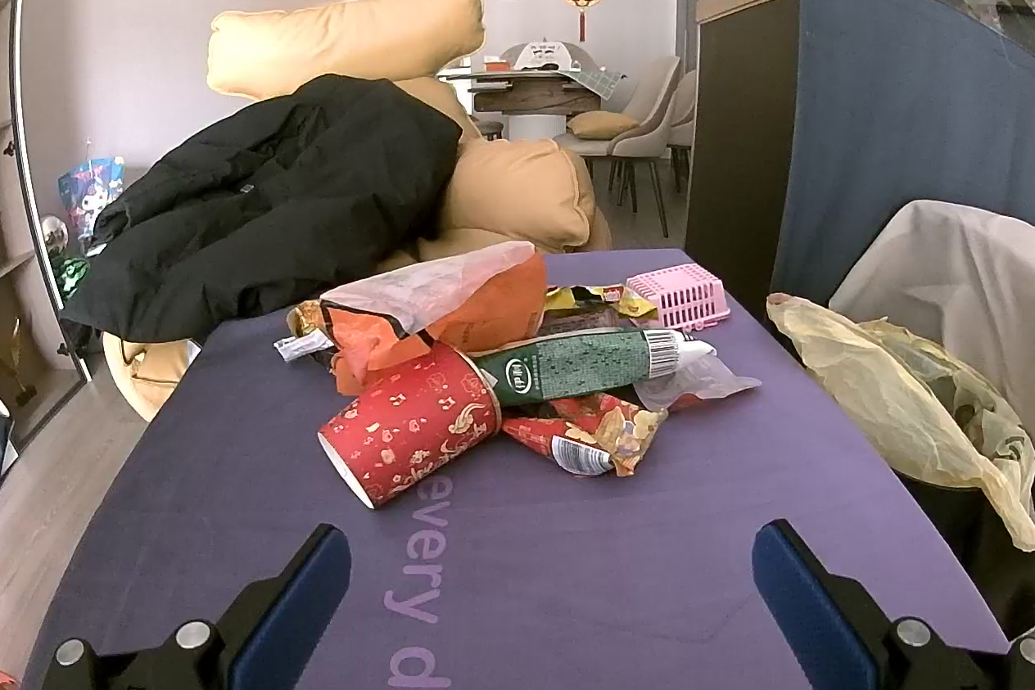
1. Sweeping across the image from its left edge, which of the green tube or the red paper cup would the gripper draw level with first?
the red paper cup
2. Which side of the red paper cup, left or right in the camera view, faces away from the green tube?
left
